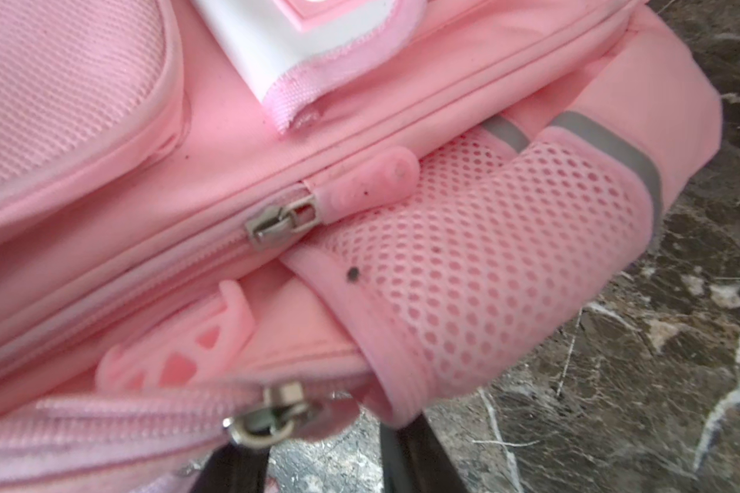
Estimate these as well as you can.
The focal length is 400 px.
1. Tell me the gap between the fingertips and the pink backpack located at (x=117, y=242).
Right now, the pink backpack located at (x=117, y=242) is 62 mm from the gripper tips.
